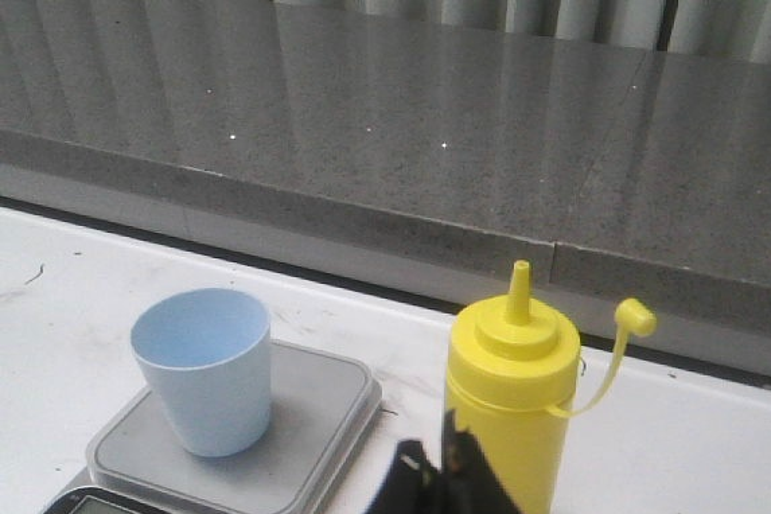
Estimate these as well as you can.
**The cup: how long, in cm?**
approx. 9.9 cm

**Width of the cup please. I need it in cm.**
approx. 6.5 cm

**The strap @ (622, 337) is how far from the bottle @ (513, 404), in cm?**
approx. 7.3 cm

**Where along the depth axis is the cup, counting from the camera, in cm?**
approx. 34.3 cm

